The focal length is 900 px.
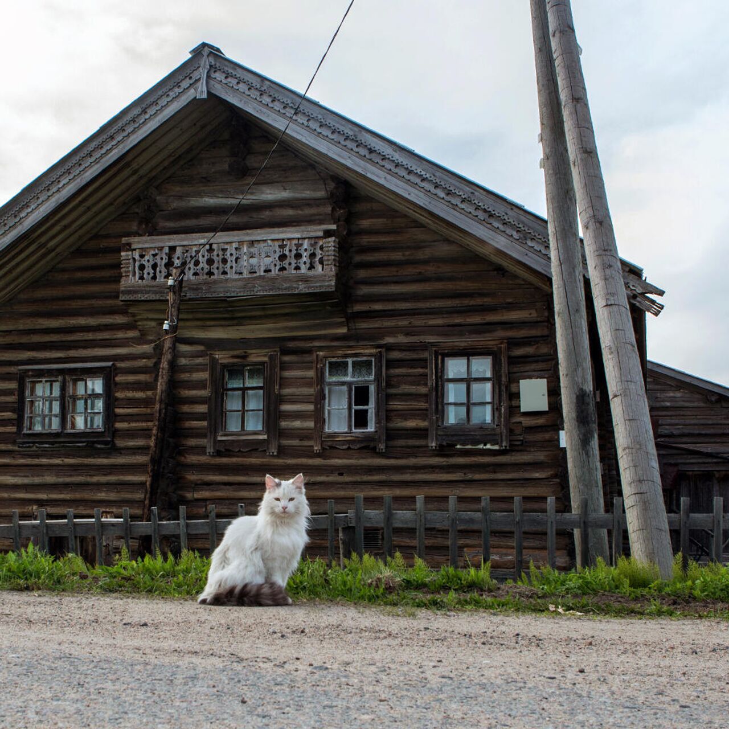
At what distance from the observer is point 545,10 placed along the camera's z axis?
10742 millimetres

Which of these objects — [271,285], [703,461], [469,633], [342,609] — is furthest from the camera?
[703,461]

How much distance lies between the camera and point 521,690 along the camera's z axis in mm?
4691

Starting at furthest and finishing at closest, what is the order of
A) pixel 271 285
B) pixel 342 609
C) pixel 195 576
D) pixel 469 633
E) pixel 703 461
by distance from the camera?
1. pixel 703 461
2. pixel 271 285
3. pixel 195 576
4. pixel 342 609
5. pixel 469 633

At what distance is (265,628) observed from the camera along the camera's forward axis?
21.9 feet

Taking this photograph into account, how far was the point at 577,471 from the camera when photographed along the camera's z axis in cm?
1017

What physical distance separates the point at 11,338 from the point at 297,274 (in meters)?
6.02

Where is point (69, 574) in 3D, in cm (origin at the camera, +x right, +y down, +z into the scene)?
(-328, 234, 1000)

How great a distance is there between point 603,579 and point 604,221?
3.62 metres

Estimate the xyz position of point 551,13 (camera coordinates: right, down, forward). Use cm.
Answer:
(208, -391, 1002)

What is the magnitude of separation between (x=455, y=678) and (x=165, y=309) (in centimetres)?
1142

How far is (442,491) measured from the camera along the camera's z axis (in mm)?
14070

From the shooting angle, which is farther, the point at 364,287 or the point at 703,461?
the point at 703,461

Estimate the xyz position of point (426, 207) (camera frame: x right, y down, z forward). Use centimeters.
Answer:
(94, -238, 1357)

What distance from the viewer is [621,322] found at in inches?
354

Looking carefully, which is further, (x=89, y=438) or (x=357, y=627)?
(x=89, y=438)

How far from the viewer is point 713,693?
15.5 feet

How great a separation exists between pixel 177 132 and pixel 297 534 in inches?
370

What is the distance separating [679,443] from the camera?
72.9 feet

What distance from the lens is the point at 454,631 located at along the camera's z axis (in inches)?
261

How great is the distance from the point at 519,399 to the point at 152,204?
731 centimetres

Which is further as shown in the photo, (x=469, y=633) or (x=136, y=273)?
(x=136, y=273)

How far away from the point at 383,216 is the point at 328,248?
4.04ft
